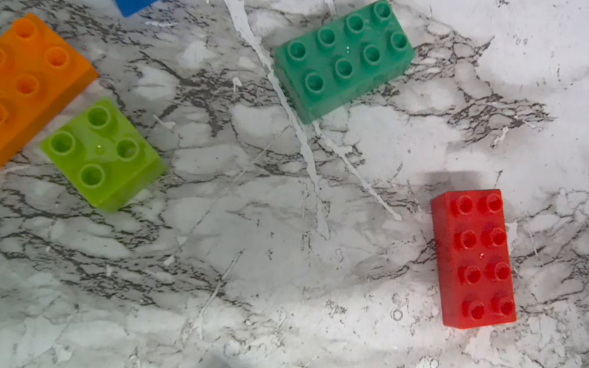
What's the range from the camera to the point at (371,362)? [centimetres]
18.7 cm.
How far is the point at (259,37) from me, looking through this camera? [centimetres]
21.6 cm.
What is the depth value of the point at (169,262)? [centimetres]
19.1 cm.
Estimate the camera's range to the point at (117,56). [centimetres]
20.8 cm.
Does the point at (255,71) lie beyond 14 cm of the camera? (yes/no)
Yes.
What distance separates the point at (259,37) from the point at (371,362)? [centimetres]
16.0 cm.
